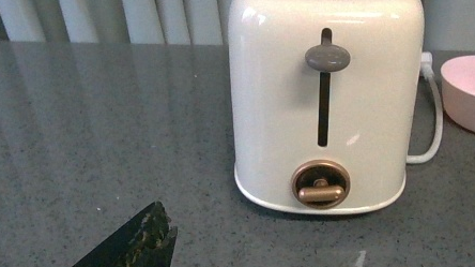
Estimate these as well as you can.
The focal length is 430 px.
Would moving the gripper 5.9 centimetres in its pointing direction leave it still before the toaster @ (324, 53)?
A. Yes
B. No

A. Yes

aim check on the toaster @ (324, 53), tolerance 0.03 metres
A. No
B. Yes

B. Yes

